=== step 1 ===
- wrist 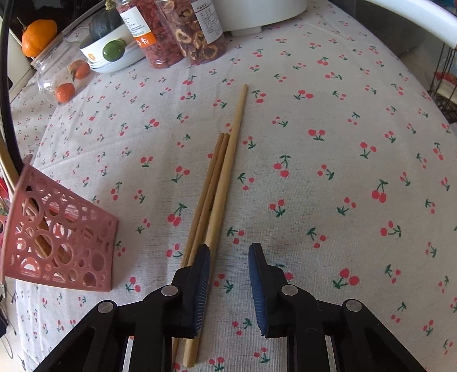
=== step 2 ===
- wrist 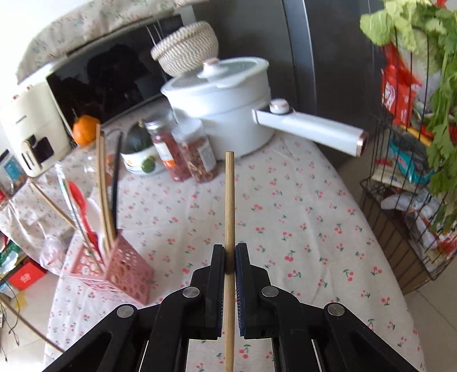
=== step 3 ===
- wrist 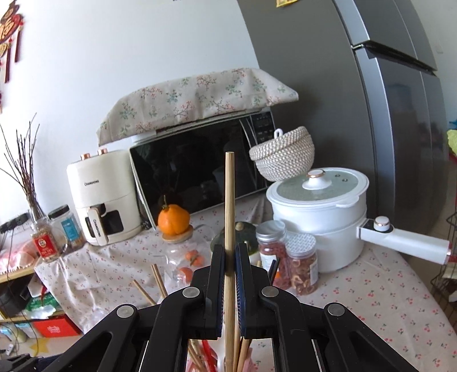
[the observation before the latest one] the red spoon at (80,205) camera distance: 9 in
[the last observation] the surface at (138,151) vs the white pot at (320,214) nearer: the white pot at (320,214)
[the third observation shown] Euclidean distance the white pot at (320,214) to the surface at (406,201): 17 in
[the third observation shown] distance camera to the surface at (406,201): 20 in
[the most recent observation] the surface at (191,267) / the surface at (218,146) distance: 14 in
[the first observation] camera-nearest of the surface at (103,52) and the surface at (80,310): the surface at (80,310)
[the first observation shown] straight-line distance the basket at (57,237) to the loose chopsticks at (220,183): 5 in
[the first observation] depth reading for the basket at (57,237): 4 in
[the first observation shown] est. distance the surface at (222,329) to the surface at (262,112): 7 in
